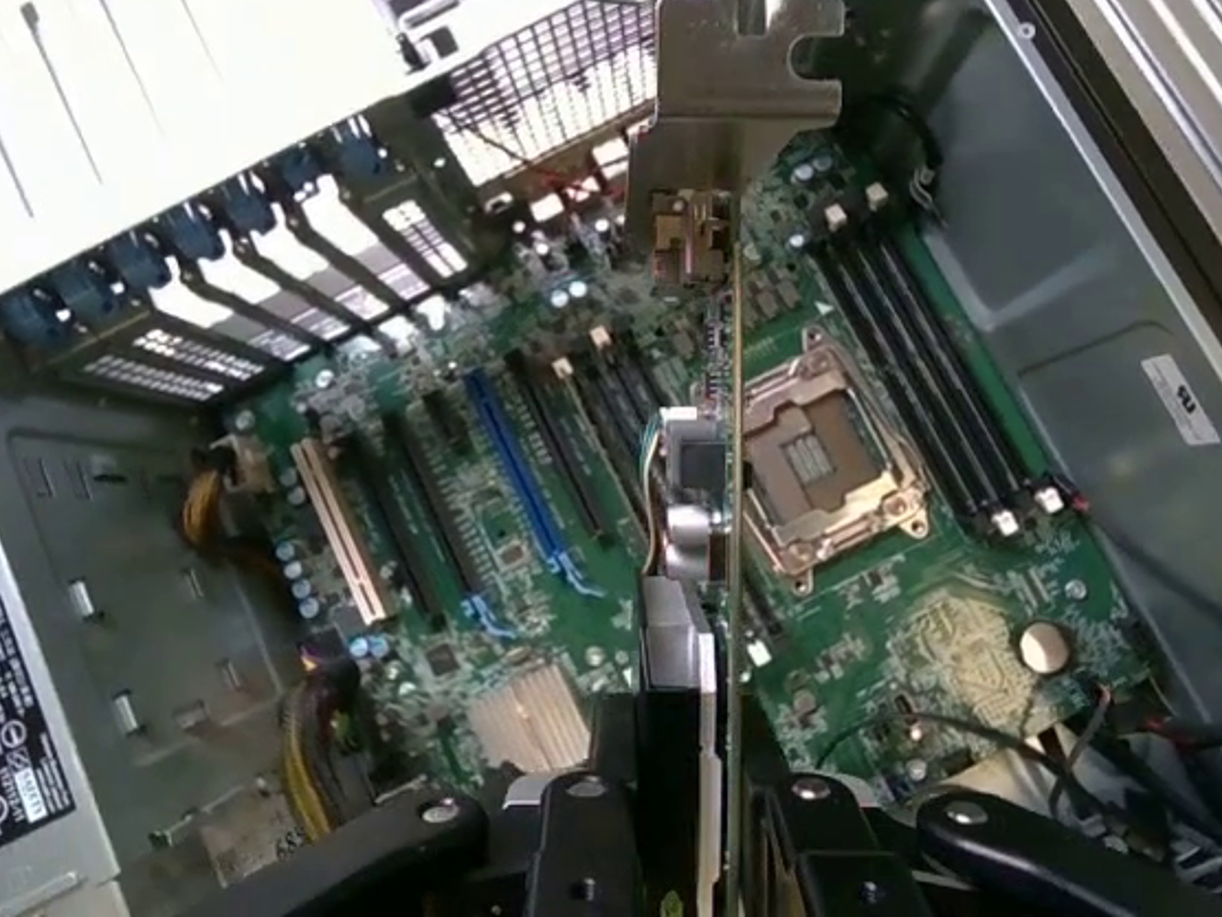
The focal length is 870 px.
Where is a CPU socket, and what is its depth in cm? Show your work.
Pixel: (836, 476)
Edges: (776, 369), (859, 543)
Apparent span = sqrt((859 - 776)^2 + (543 - 369)^2) = 193 px
Real span ≈ 8.2 cm
Depth = focal length * real span / apparent span = 870 * 8.2 / 193 = 37.0 cm
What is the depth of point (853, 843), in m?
0.09
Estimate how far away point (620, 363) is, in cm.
38.6
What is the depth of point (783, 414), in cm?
37.7
